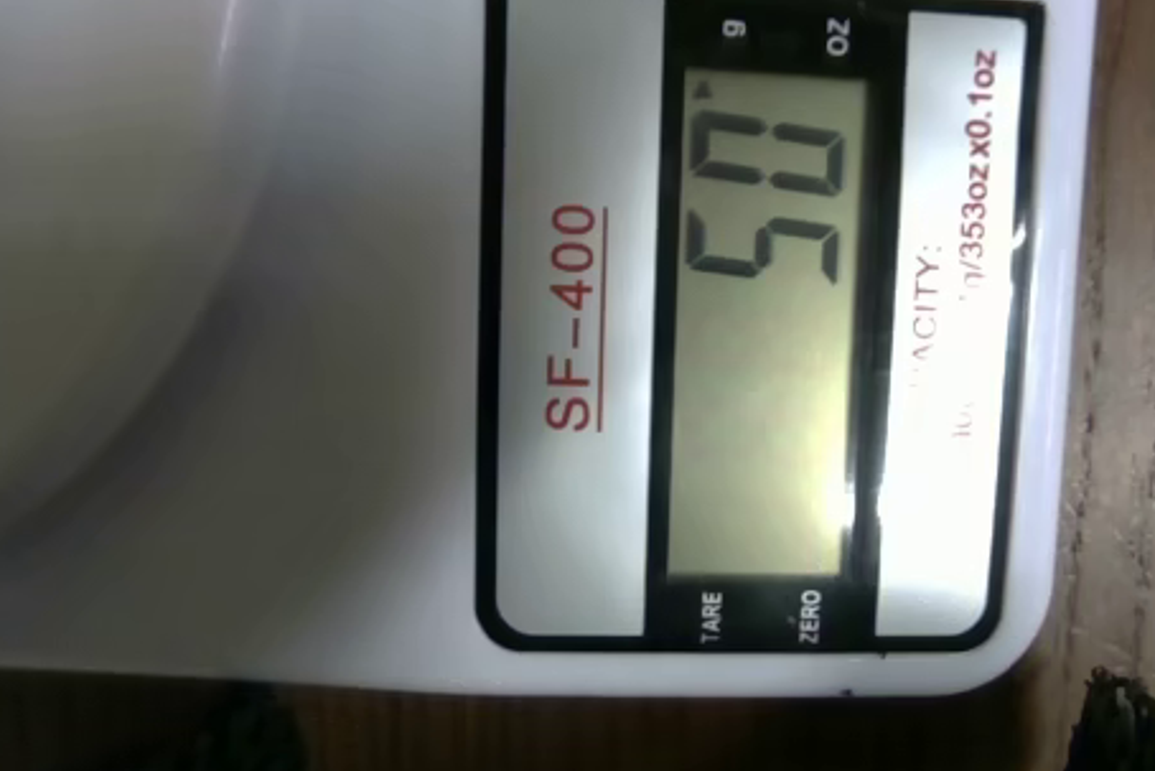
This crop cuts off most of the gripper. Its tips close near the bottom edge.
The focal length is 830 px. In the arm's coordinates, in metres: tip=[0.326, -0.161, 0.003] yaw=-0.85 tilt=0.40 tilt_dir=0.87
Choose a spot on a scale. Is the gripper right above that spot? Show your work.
Scale: pixel (253, 517)
Where the gripper would land: (685, 706)
Gap right in the picture ≈ -0.045 m
Gap up in the picture ≈ 0.026 m
Picture right, in the arm's axes = (cos(yaw), sin(yaw)) = (cos(-0.85), sin(-0.85)) = (0.660, -0.751)
Picture up, in the arm's axes = (-sin(yaw), cos(yaw)) = (0.751, 0.660)
Move = gap right * picture right + gap up * picture up = -0.045 * (0.660, -0.751) + 0.026 * (0.751, 0.660) = (-0.010, 0.051) m
New position = tip + move = (0.326, -0.161) + (-0.010, 0.051) = (0.316, -0.110) m
Length of the move = sqrt((-0.010)^2 + 0.051^2) = 0.052 m
Lined up (within 0.02 m)? 0.052 >= 0.02, so no
